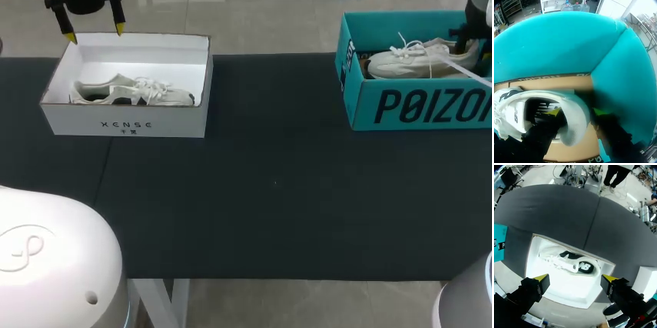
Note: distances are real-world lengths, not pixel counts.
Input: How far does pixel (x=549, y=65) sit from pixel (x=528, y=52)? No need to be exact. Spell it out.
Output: five centimetres
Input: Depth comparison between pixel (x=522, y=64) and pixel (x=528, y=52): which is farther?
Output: pixel (x=522, y=64)
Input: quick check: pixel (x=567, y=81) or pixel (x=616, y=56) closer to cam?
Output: pixel (x=616, y=56)
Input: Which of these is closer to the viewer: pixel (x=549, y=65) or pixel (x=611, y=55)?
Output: pixel (x=611, y=55)
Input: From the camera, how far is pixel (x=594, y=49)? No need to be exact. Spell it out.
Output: eight centimetres
